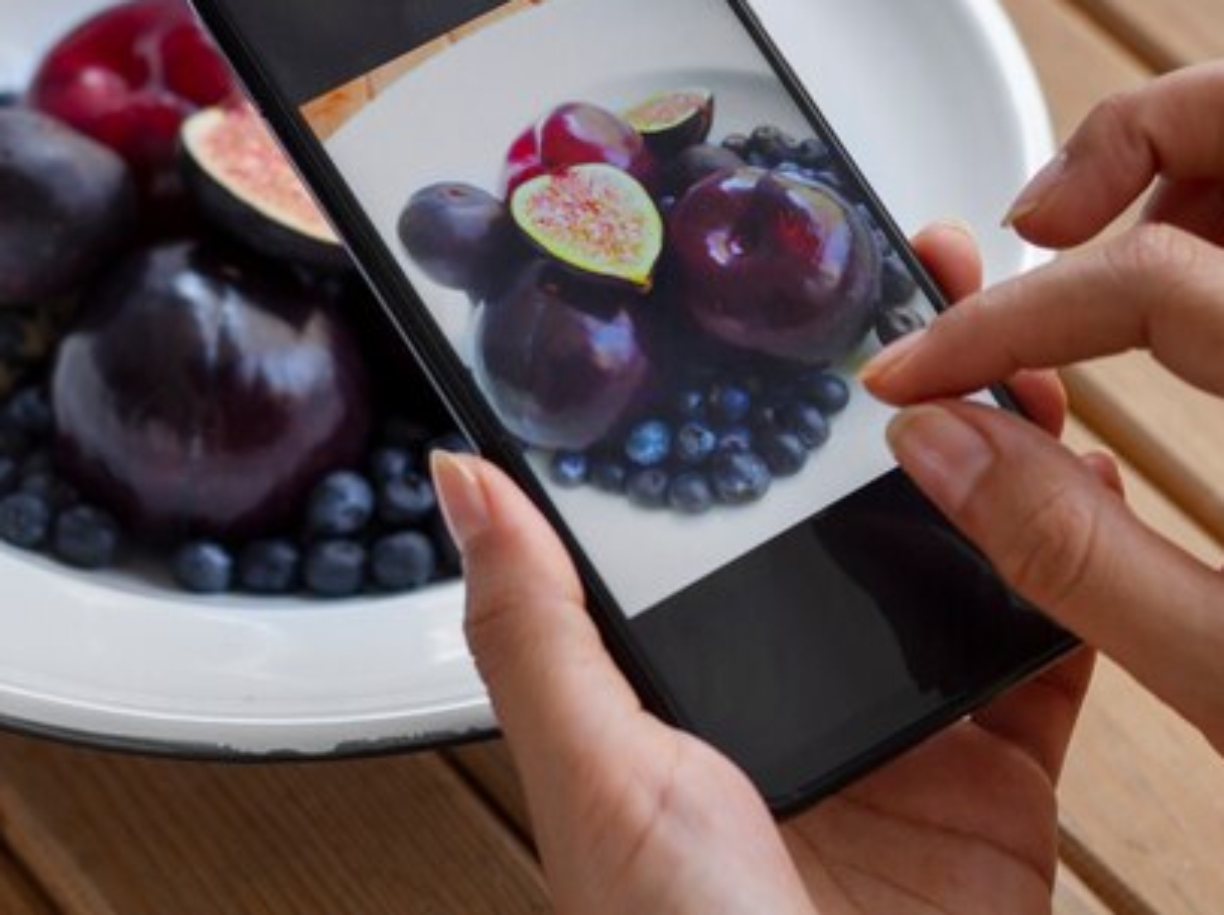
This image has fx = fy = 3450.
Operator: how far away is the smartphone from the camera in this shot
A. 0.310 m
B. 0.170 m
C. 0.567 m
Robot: C.
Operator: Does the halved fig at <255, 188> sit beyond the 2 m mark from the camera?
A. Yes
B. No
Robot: B.
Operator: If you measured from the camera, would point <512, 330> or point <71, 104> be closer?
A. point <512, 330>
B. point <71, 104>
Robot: A.
